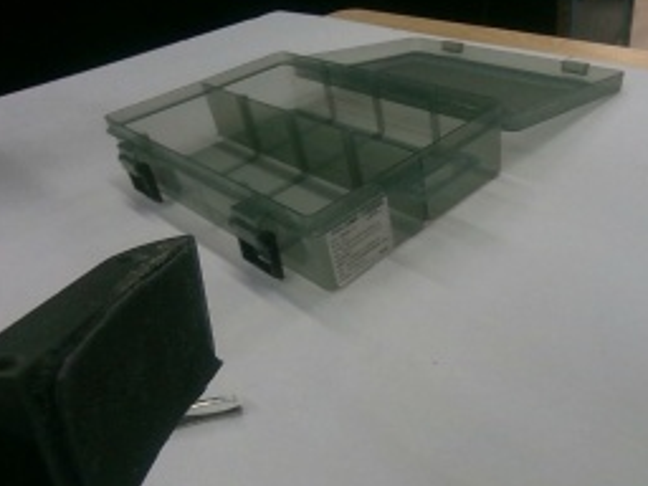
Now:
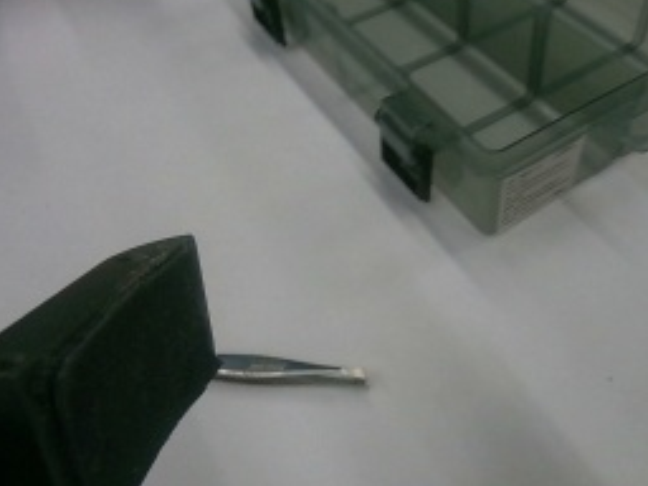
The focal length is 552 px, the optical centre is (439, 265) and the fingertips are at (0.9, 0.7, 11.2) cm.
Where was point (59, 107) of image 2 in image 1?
out of view
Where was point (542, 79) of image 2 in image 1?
[362, 181]
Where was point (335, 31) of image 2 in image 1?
[193, 173]
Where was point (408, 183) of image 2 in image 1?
[266, 269]
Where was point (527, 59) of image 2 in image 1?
[347, 170]
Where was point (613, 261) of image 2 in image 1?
[433, 288]
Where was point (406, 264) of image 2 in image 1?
[269, 324]
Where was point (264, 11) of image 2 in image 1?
[140, 177]
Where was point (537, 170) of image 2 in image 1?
[355, 230]
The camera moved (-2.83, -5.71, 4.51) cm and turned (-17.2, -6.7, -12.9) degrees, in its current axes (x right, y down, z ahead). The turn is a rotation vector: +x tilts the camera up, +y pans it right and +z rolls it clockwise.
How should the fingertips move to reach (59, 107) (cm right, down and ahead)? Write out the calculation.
Same point in image 1: out of view, so can't triangulate
Depth by eye ≈ 23.5 cm
Right of the camera ≈ -16.4 cm
Down from the camera ≈ -6.8 cm
Offset = (right, down, depth) - fingertips = (-16.4, -6.8, 23.5) - (0.9, 0.7, 11.2) = (-17.3, -7.5, 12.3) cm
Between the fingers? no
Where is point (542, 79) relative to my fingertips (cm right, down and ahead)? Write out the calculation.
Same point in image 1: (362, 181)
Lens distortion: small
Without the rotation = (362, 181) rotated by (17.2, 6.7, 12.9) degrees = (465, -9)
Shift in y = -9 - 79 = -88 px
Pixels from centre = -9 - 265 = -274 px
Depth = (focal length * move down - pixels from centre * move ahead) / shift = (552 * (-5.71) - (-274) * 4.51) / (-88) = (-3151.92 - (-1235.74)) / (-88) = -1916.18 / (-88) = 21.8 cm
Right of the camera = (x - centre x) * depth / focal length = (542 - 439) * 21.8 / 552 = 4.1 cm
Down from the camera = (y - centre y) * depth / focal length = (79 - 265) * 21.8 / 552 = -7.3 cm
Offset = (right, down, depth) - fingertips = (4.1, -7.3, 21.8) - (0.9, 0.7, 11.2) = (3.2, -8.0, 10.6) cm
Between the fingers? no
